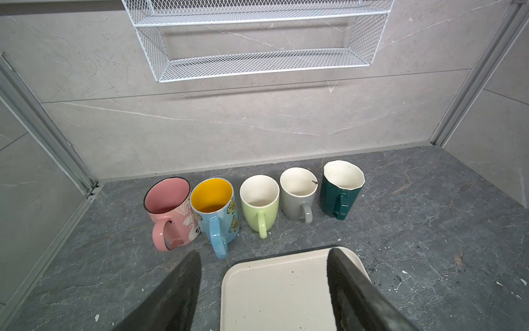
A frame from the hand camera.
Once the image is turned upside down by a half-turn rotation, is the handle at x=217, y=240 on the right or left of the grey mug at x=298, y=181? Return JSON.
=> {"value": "right"}
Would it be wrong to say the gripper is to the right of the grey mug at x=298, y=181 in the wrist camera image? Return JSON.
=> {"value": "yes"}
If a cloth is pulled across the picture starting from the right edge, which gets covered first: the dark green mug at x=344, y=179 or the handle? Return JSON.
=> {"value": "the dark green mug"}
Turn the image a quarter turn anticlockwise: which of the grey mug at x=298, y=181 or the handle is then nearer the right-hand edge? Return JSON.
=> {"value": "the handle"}
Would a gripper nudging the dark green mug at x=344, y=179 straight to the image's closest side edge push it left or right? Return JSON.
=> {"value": "right"}
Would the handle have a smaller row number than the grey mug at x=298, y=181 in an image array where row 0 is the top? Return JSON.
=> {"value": "no"}
